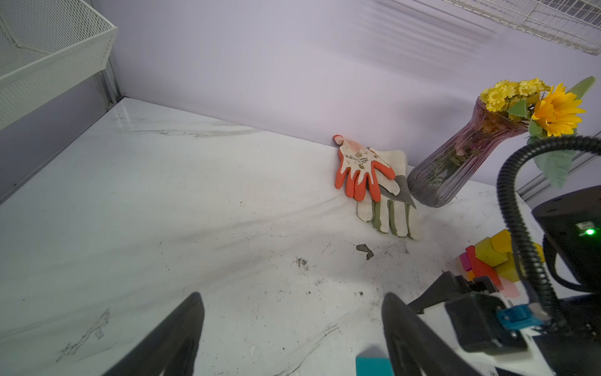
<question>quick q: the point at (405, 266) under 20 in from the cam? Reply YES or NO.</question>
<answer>YES.</answer>
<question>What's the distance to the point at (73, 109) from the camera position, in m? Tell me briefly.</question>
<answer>Looking through the camera, the point at (73, 109) is about 0.402 m away.</answer>
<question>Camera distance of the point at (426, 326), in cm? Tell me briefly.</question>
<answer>The point at (426, 326) is at a depth of 7.3 cm.</answer>
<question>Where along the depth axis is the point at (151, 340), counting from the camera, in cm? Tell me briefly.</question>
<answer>The camera sees the point at (151, 340) at a depth of 6.8 cm.</answer>
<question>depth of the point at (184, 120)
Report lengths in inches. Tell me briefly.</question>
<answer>The point at (184, 120) appears at a camera distance of 18.7 in.</answer>
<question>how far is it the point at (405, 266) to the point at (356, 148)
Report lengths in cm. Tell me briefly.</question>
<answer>From the point at (405, 266) to the point at (356, 148) it is 28.0 cm.</answer>
